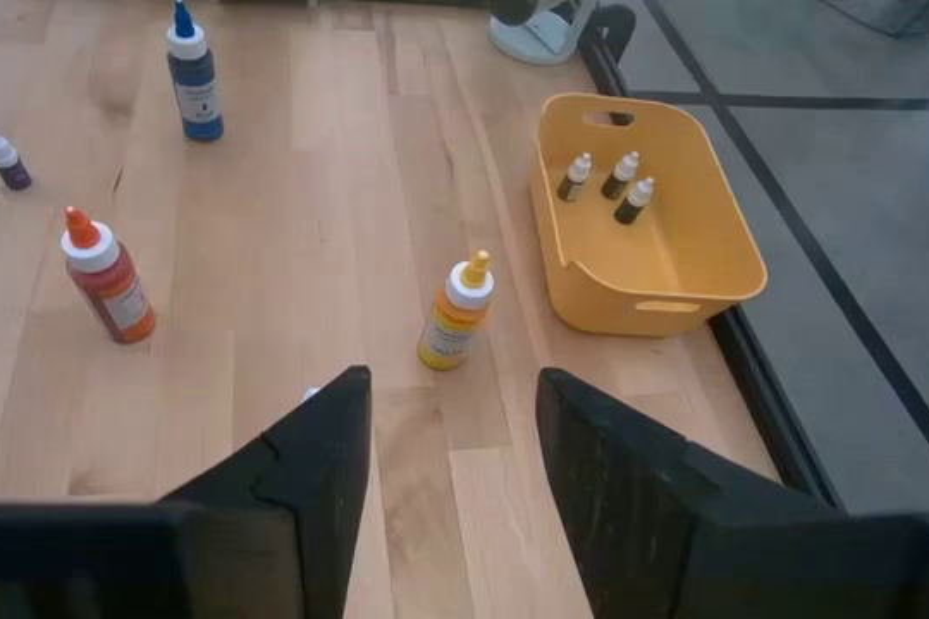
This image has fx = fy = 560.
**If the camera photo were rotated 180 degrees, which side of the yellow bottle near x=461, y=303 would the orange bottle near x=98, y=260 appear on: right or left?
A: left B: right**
B

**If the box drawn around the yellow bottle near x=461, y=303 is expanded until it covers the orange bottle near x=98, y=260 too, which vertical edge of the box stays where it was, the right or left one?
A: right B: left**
A

